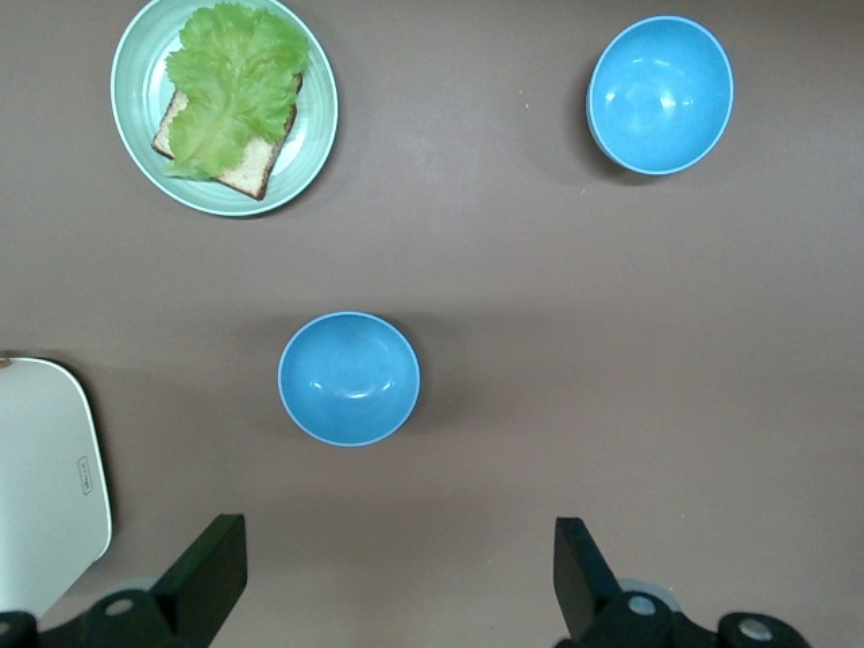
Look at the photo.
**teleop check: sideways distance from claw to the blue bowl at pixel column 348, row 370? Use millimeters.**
Left: 81 mm

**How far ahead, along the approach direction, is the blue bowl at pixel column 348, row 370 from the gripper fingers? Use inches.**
Roughly 14.9 in

